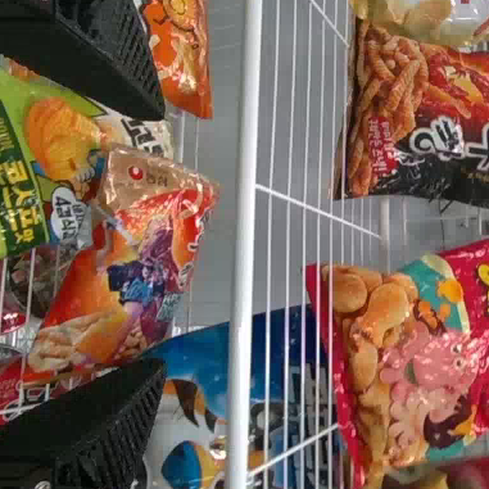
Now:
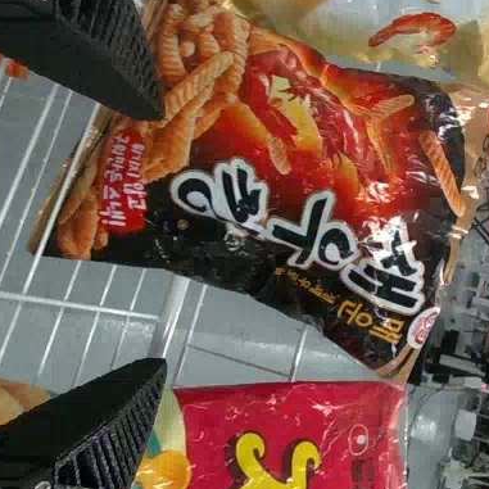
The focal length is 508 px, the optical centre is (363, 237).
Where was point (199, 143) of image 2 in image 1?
[418, 113]
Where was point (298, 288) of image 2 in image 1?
[480, 183]
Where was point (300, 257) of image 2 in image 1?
[485, 162]
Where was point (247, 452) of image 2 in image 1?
[484, 274]
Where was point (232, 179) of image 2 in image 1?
[441, 127]
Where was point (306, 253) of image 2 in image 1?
[488, 158]
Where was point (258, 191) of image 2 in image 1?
[456, 131]
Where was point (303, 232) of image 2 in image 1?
[485, 147]
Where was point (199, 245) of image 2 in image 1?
[427, 170]
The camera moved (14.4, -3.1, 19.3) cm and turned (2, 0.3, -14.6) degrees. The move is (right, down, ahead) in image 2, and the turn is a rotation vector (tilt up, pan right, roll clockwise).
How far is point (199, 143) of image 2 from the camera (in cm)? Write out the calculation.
In image 1: (418, 113)
Lens distortion: small
Without the rotation = (418, 113) rotated by (-2, -0.3, 14.6) degrees = (442, 149)
Parallax in x = 442 - 199 = 243 px
Pixels from centre = 442 - 363 = 79 px
Depth = (focal length × move right - pixels from centre × move ahead) / parallax = (508 × 14.4 - 79 × 19.3) / 243 = (7315.2 - 1524.7) / 243 = 5790.5 / 243 = 23.8 cm
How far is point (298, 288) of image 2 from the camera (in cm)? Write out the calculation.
In image 1: (480, 183)
Lens distortion: small
Without the rotation = (480, 183) rotated by (-2, -0.3, 14.6) degrees = (485, 231)
Parallax in x = 485 - 298 = 187 px
Pixels from centre = 485 - 363 = 122 px
Depth = (focal length × move right - pixels from centre × move ahead) / parallax = (508 × 14.4 - 122 × 19.3) / 187 = (7315.2 - 2354.6) / 187 = 4960.6 / 187 = 26.5 cm
